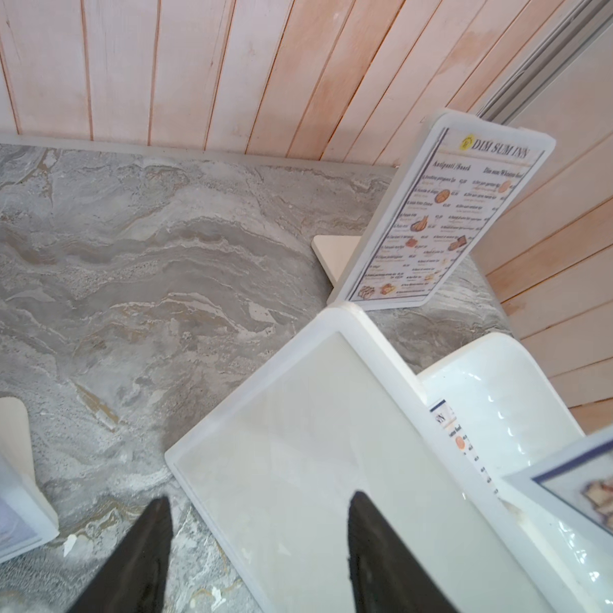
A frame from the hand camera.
**Question:** Give the lateral move that would center the gripper on the Special Menu holder @ (473, 162).
1. 0.19 m to the right
2. 0.19 m to the left
**Answer:** 1

**Question:** From the wrist camera's point of view, how high or low is the Special Menu holder @ (473, 162) relative to the gripper's aim?
1. 0.06 m down
2. 0.06 m up
**Answer:** 2

**Question:** Would the gripper still be short of the Special Menu holder @ (473, 162) after advancing 0.19 m in the direction it points?
1. Yes
2. No
**Answer:** 1

